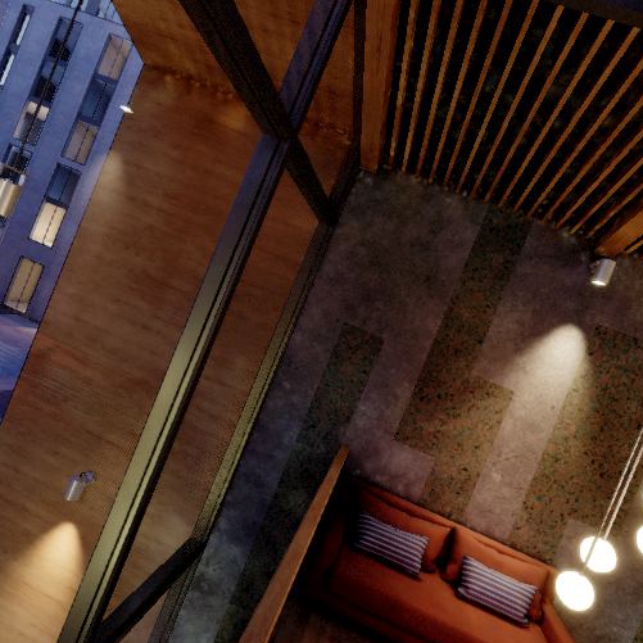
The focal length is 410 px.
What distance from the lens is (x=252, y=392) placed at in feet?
15.5

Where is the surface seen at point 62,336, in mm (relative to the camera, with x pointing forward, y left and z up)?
(5264, 3151, -191)

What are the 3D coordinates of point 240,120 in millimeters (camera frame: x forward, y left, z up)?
(4980, 938, 2386)

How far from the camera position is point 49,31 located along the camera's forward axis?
2997 centimetres

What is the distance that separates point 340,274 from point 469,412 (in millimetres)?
2086

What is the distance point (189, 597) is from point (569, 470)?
4485 mm

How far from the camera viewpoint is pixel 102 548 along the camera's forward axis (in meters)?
2.79

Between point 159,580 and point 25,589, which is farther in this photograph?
point 25,589

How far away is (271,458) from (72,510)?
255cm

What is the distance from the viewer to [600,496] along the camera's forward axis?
4065mm

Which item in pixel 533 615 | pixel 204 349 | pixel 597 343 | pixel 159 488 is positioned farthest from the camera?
pixel 159 488

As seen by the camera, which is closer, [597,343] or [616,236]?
[616,236]

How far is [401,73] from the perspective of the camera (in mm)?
3496

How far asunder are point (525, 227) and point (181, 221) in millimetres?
3949

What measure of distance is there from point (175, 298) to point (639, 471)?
5437 millimetres

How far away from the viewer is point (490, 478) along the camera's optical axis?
4272mm

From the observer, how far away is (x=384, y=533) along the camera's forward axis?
3.80 metres

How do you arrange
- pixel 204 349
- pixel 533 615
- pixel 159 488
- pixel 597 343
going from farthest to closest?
pixel 159 488 → pixel 597 343 → pixel 533 615 → pixel 204 349

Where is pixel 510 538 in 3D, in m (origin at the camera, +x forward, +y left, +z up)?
(4.21, -2.02, -2.31)

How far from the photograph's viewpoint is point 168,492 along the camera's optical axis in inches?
194

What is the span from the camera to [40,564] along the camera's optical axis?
5.17 metres

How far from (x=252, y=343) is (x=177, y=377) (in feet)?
6.84

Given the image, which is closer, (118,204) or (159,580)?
(159,580)
